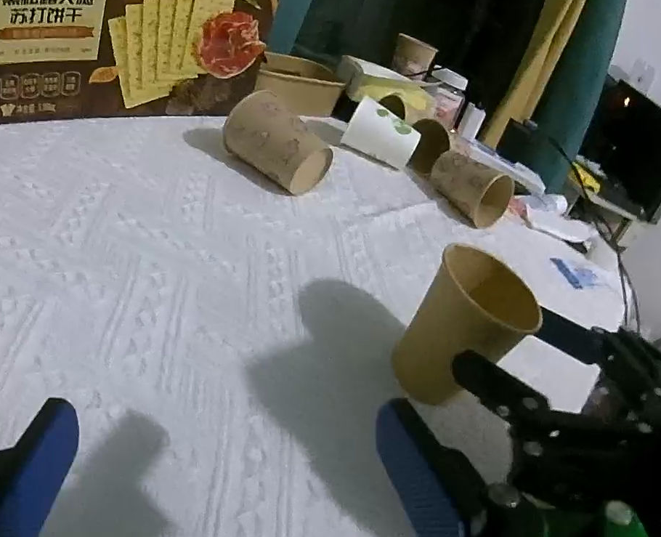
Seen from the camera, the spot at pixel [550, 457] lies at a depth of 15.4 centimeters.
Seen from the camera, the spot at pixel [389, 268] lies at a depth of 37.8 centimeters.
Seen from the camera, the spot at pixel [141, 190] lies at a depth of 33.3 centimeters.
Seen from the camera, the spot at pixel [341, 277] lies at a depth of 34.1 centimeters.
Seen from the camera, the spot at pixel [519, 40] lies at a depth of 106.9 centimeters.
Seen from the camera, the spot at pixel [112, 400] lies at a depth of 18.9 centimeters.
